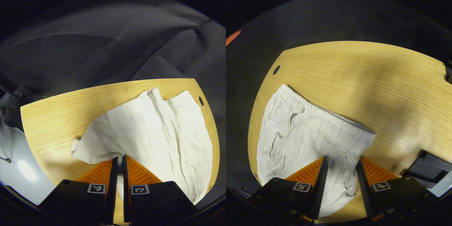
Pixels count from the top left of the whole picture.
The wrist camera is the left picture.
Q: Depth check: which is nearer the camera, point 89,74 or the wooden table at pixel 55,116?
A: wooden table at pixel 55,116
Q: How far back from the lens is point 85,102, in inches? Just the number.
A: 6.1
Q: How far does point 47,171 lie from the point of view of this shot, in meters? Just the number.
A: 0.096
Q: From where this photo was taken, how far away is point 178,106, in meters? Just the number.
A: 0.240
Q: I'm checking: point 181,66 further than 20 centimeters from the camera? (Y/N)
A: Y
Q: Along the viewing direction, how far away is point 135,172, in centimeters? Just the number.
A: 9.1
